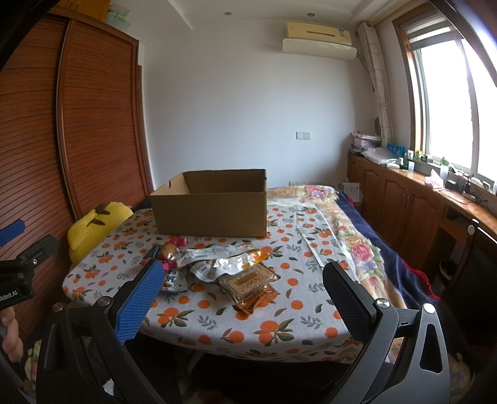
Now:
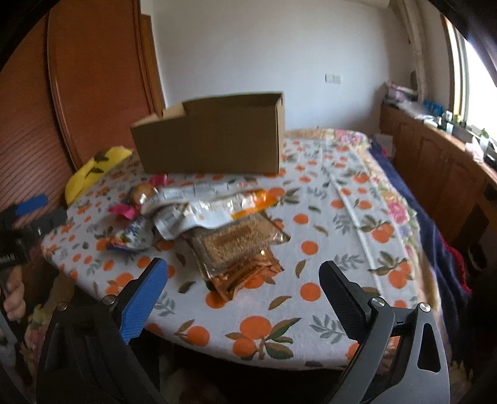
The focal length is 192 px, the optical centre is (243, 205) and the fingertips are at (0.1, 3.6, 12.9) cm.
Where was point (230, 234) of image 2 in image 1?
[244, 277]
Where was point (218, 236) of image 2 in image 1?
[236, 279]
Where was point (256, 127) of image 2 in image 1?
[251, 205]
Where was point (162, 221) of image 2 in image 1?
[199, 271]
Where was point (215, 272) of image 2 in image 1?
[239, 299]
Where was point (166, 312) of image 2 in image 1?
[211, 327]
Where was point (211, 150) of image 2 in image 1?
[217, 221]
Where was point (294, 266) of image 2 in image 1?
[285, 292]
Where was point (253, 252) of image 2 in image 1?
[260, 286]
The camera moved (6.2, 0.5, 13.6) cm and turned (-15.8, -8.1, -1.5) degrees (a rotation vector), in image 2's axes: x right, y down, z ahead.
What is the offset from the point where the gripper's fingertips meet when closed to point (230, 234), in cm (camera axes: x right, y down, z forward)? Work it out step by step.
Match in image 1: (244, 277)
Lens distortion: small
Corrected for the turn = (244, 277) rotated by (15.8, 8.1, 1.5) degrees = (269, 222)
Disparity in x = 269 - 230 = 39 px
Pixels from centre = 269 - 243 = 26 px
Depth = (focal length · move right - pixels from centre · move ahead) / disparity = (192 · 6.2 - 26 · 13.6) / 39 = (1190.4 - 353.6) / 39 = 836.8 / 39 = 21.5 cm
Right of the camera = (x - centre x) · depth / focal length = (230 - 243) · 21.5 / 192 = -1.5 cm
Down from the camera = (y - centre y) · depth / focal length = (234 - 205) · 21.5 / 192 = 3.2 cm
From the fingertips = (right, down, depth) - fingertips = (-1.5, 3.2, 21.5) - (0.1, 3.6, 12.9) = (-1.6, -0.4, 8.6) cm
If I closed now, would that point be between the fingertips? no
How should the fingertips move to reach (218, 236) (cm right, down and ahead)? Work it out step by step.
Match in image 1: (236, 279)
Lens distortion: small
Corrected for the turn = (236, 279) rotated by (15.8, 8.1, 1.5) degrees = (262, 223)
Disparity in x = 262 - 218 = 44 px
Pixels from centre = 262 - 243 = 19 px
Depth = (focal length · move right - pixels from centre · move ahead) / disparity = (192 · 6.2 - 19 · 13.6) / 44 = (1190.4 - 258.4) / 44 = 932 / 44 = 21.2 cm
Right of the camera = (x - centre x) · depth / focal length = (218 - 243) · 21.2 / 192 = -2.8 cm
Down from the camera = (y - centre y) · depth / focal length = (236 - 205) · 21.2 / 192 = 3.4 cm
From the fingertips = (right, down, depth) - fingertips = (-2.8, 3.4, 21.2) - (0.1, 3.6, 12.9) = (-2.9, -0.2, 8.3) cm
If I closed now, would that point be between the fingertips? no
